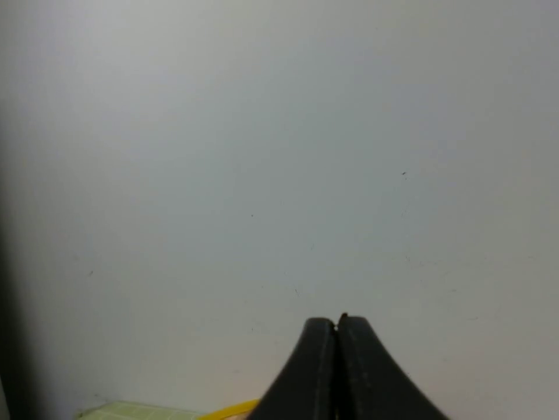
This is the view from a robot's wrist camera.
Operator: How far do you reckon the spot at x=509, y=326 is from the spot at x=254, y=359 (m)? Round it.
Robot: about 0.42 m
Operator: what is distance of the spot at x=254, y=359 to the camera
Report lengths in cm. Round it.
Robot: about 89 cm
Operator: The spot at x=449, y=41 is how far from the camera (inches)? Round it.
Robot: about 24 in
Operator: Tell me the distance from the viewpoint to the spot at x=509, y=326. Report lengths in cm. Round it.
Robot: about 65 cm
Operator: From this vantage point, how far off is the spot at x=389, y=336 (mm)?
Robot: about 742 mm
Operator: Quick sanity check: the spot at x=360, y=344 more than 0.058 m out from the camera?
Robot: yes
